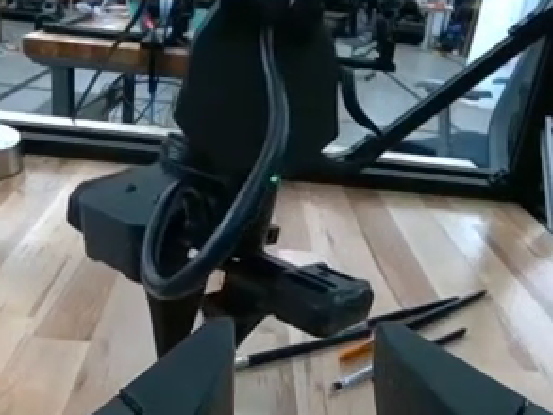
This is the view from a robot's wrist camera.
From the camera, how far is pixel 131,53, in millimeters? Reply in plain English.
From the lens, pixel 131,53 is about 1916 mm away.

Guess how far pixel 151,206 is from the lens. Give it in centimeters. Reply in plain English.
From the lens, pixel 151,206 is about 28.4 cm away.

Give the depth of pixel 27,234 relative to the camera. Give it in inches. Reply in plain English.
Looking through the camera, pixel 27,234 is about 21.2 in away.

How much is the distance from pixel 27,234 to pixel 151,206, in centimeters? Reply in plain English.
The straight-line distance between pixel 27,234 and pixel 151,206 is 30.5 cm.

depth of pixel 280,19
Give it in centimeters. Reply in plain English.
Along the camera's viewing axis, pixel 280,19 is 23.9 cm out.

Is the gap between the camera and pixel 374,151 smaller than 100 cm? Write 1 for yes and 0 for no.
1

